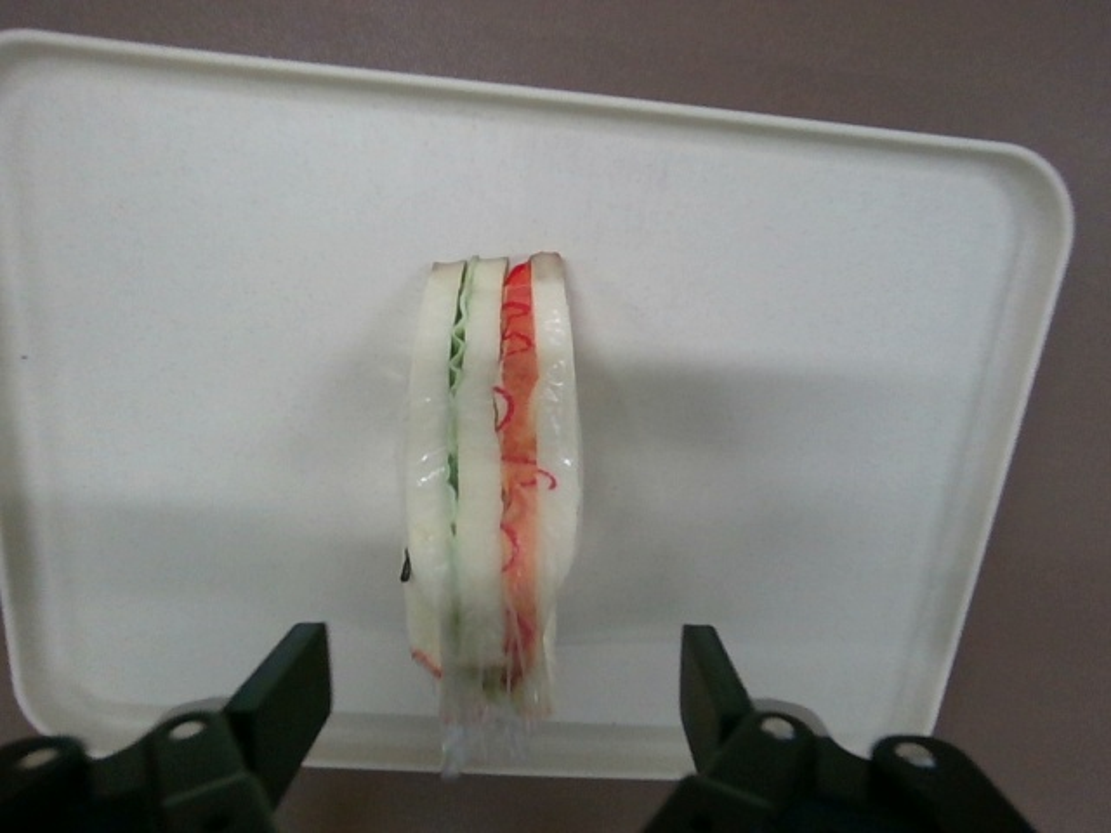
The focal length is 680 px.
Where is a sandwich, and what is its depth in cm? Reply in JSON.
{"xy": [490, 471], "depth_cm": 18.3}
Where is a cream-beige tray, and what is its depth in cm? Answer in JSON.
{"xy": [193, 313], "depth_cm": 23.7}
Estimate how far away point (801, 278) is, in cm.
24.4
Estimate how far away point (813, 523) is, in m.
0.27
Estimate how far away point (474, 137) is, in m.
0.23
